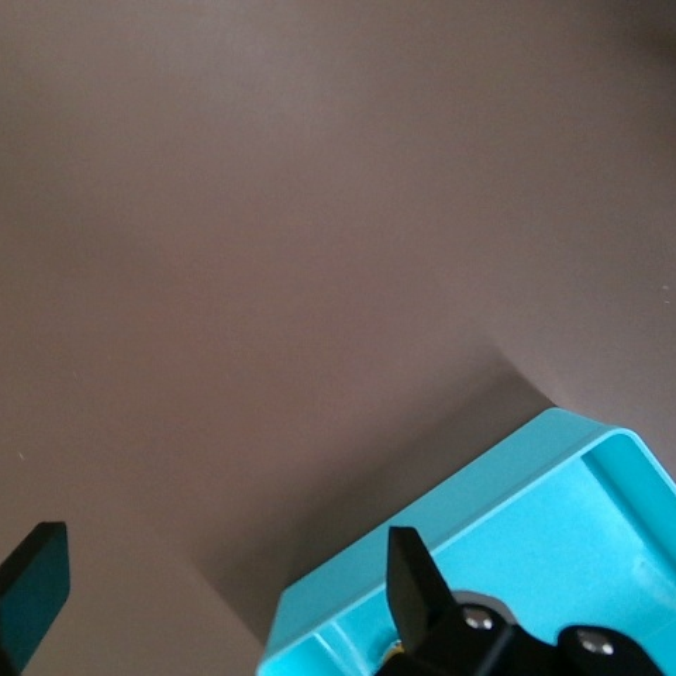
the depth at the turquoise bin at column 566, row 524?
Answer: 18.4 in.
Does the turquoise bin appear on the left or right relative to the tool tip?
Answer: Right.
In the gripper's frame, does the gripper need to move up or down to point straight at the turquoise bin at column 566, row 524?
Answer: Down.
